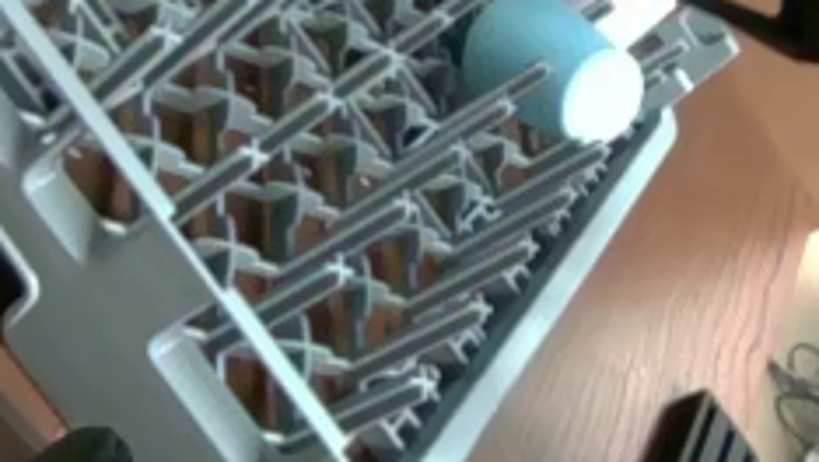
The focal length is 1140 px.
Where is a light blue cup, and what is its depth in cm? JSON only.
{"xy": [533, 29], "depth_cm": 62.5}
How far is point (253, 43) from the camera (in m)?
0.574
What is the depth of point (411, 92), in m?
0.629
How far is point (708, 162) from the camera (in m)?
0.895
